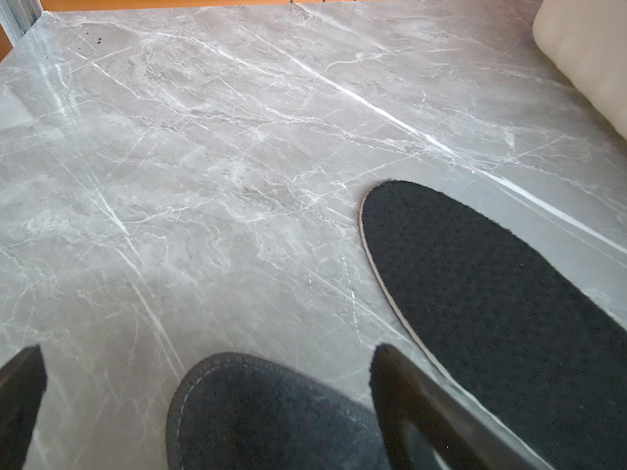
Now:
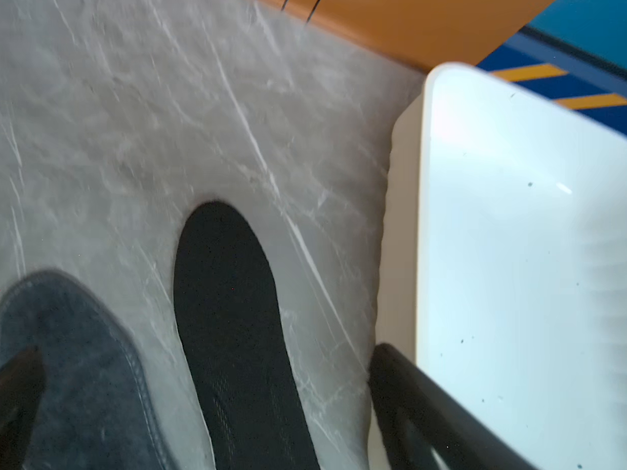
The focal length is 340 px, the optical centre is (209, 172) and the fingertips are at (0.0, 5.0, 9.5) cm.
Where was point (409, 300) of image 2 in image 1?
out of view
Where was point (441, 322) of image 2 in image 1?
out of view
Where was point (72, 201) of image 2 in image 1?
[205, 251]
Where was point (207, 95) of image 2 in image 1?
[300, 90]
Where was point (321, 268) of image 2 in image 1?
[578, 214]
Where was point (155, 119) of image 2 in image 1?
[256, 131]
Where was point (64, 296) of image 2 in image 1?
[256, 385]
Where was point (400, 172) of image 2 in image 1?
[605, 50]
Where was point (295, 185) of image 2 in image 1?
[465, 136]
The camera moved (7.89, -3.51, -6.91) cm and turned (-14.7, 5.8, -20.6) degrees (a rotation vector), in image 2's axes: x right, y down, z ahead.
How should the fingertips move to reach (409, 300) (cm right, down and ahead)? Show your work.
Match in image 1: out of view, so can't triangulate
Depth ≈ 22.0 cm
Right of the camera ≈ 13.0 cm
Down from the camera ≈ 7.8 cm
Offset = (right, down, depth) - fingertips = (13.0, 7.8, 22.0) - (0.0, 5.0, 9.5) = (13.0, 2.8, 12.5) cm
If I closed now, would that point be between the fingertips? no
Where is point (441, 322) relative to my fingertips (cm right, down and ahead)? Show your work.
Match in image 1: out of view, so can't triangulate
Depth ≈ 27.5 cm
Right of the camera ≈ 18.8 cm
Down from the camera ≈ 11.4 cm
Offset = (right, down, depth) - fingertips = (18.8, 11.4, 27.5) - (0.0, 5.0, 9.5) = (18.8, 6.4, 18.0) cm
If I closed now, would that point be between the fingertips? no
